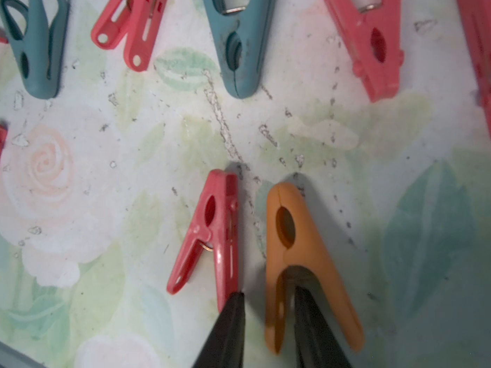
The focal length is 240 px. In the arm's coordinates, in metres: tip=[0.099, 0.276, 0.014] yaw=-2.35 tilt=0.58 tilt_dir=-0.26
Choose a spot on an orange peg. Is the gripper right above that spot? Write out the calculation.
Orange peg: pixel (303, 257)
Going straight down, the gripper lands at: (264, 300)
Gap right in the image ≈ 0.017 m
Gap up in the image ≈ 0.021 m
Image right, in the arm's axes = (cos(yaw), sin(yaw)) = (cos(-2.35), sin(-2.35)) = (-0.703, -0.711)
Image up, in the arm's axes = (-sin(yaw), cos(yaw)) = (0.711, -0.703)
Move = gap right × image right + gap up × image up = 0.017 × (-0.703, -0.711) + 0.021 × (0.711, -0.703) = (0.003, -0.027) m
New position = tip + move = (0.099, 0.276) + (0.003, -0.027) = (0.102, 0.249) m
Distance to move = √(0.003² + (-0.027)²) = 0.027 m
Lined up (within 0.02 m)? 0.027 ≥ 0.02, so no
